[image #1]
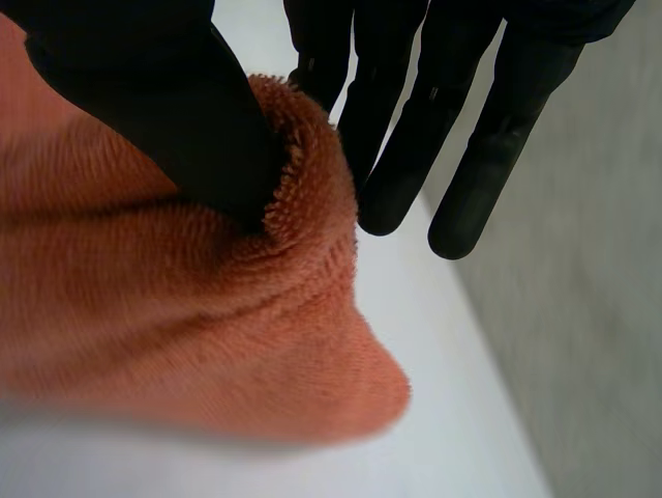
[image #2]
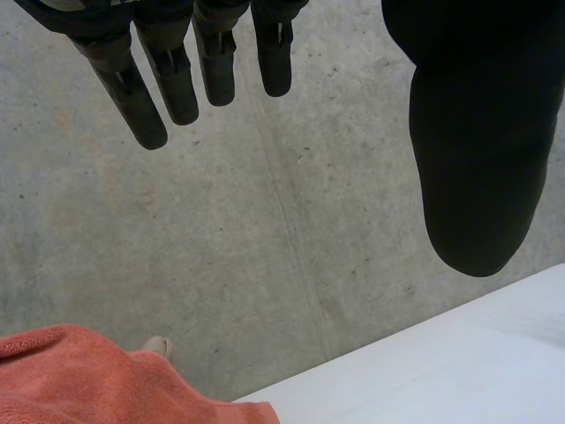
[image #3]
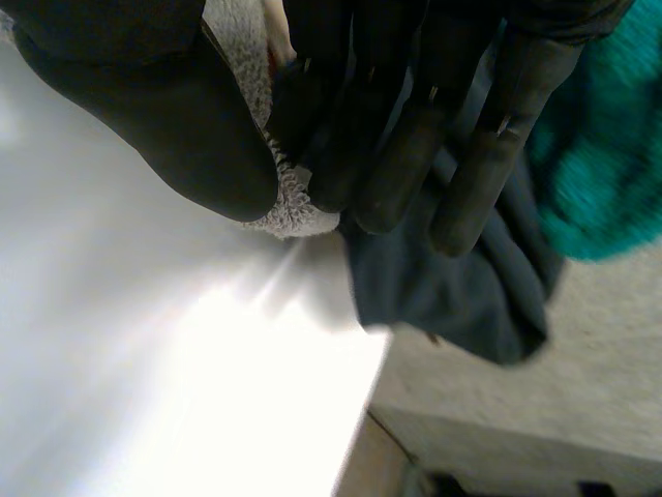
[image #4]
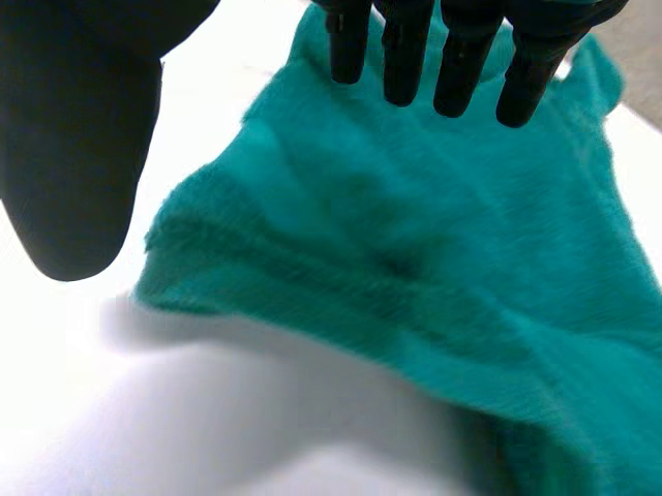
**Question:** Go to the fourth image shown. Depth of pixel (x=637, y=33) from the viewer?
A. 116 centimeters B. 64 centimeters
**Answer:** B.

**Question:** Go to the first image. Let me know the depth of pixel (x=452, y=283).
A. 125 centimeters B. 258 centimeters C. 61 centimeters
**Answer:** C.

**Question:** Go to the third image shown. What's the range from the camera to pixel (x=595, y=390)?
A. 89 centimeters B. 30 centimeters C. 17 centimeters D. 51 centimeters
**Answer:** A.

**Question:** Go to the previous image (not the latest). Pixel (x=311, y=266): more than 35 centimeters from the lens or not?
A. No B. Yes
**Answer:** A.

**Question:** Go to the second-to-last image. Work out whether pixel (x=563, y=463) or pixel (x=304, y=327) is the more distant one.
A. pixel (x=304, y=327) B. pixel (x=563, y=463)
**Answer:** B.

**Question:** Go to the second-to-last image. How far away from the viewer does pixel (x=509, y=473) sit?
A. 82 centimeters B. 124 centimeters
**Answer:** B.

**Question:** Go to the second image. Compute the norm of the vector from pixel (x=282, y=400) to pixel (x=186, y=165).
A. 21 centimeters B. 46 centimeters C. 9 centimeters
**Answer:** B.

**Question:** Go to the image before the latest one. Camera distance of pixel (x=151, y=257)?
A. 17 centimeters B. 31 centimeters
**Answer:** A.

